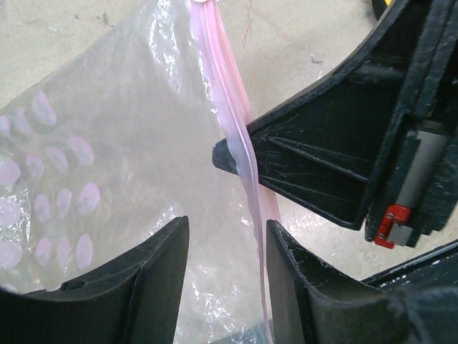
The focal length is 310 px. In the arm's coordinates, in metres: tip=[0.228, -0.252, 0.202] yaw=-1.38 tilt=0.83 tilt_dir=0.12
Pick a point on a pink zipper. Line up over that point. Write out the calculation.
Pink zipper: at (220, 69)
Where the gripper would land: (220, 193)
Offset right in the image ~ -0.004 m
Offset up in the image ~ 0.071 m
Image right, in the arm's axes = (cos(yaw), sin(yaw)) = (cos(-1.38), sin(-1.38)) = (0.190, -0.982)
Image up, in the arm's axes = (-sin(yaw), cos(yaw)) = (0.982, 0.190)
Move = offset right * image right + offset up * image up = -0.004 * (0.190, -0.982) + 0.071 * (0.982, 0.190) = (0.069, 0.017) m
Target = tip + move = (0.228, -0.252) + (0.069, 0.017) = (0.297, -0.235) m
Length of the move = sqrt(0.069**2 + 0.017**2) = 0.071 m
Lined up already (within 0.02 m)? 0.071 >= 0.02, so no
